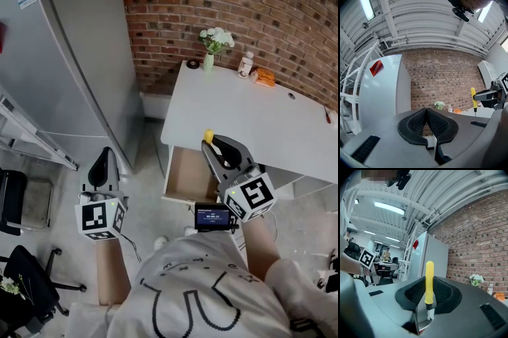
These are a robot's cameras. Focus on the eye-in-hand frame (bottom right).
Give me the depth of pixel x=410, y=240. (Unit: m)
1.865 metres

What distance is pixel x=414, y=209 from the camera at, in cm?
150.3 centimetres

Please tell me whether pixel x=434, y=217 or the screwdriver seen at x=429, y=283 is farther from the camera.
Pixel x=434, y=217

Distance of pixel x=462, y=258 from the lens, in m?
0.652 metres

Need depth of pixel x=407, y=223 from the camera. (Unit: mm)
2270 millimetres

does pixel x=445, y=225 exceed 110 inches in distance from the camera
No

